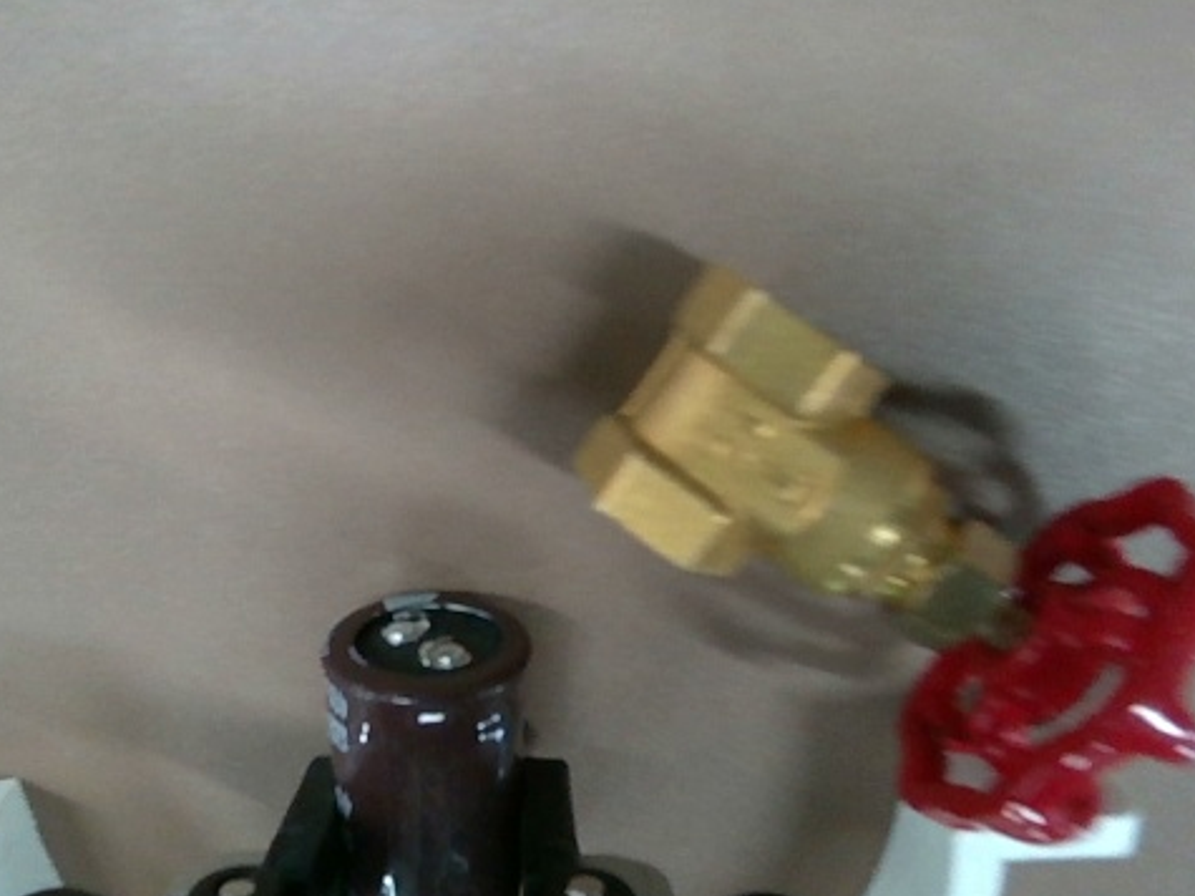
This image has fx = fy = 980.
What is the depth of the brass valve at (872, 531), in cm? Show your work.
Physical size ≈ 5.4 cm
Opposite edges: (643, 377), (1002, 619)
Apparent size = √((1002 − 643)² + (619 − 377)²) = 433 px
Distance = focal length × physical size / apparent size = 980 × 5.4 / 433 = 12.2 cm
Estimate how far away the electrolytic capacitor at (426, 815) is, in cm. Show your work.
Physical size ≈ 2.5 cm
Opposite edges: (340, 815), (516, 815)
Apparent size = 516 − 340 = 176 px
Distance = focal length × physical size / apparent size = 980 × 2.5 / 176 = 13.9 cm
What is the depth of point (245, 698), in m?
0.162
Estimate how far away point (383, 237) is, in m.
0.136
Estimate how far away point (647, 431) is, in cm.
12.9
